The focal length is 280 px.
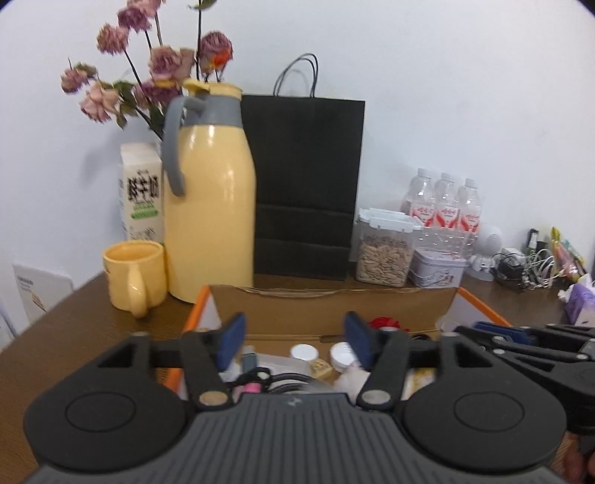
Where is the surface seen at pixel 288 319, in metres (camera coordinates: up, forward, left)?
(-0.083, 0.318, 0.008)

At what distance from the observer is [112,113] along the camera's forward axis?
35.9 cm

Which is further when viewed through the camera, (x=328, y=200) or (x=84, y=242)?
(x=84, y=242)

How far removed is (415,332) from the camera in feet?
1.14

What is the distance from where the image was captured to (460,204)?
1.803 feet

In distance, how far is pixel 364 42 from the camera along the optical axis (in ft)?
1.57

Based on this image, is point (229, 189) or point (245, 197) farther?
point (245, 197)

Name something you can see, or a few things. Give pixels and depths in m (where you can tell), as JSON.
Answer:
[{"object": "yellow thermos jug", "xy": [210, 194], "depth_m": 0.342}, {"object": "pink cable", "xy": [251, 387]}, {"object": "open cardboard box", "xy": [335, 309], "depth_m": 0.320}]

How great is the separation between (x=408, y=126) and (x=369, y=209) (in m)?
0.21

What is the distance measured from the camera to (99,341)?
265 mm

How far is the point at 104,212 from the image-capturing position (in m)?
0.61

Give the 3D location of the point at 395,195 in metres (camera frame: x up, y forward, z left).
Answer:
(0.119, 0.583, -0.221)

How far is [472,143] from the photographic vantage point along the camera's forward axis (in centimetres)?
53.3

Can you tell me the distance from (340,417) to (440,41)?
750mm

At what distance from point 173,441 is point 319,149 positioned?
0.47 meters

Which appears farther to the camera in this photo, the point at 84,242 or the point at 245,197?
the point at 84,242

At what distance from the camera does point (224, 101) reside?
333 mm

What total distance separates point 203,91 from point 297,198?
244 millimetres
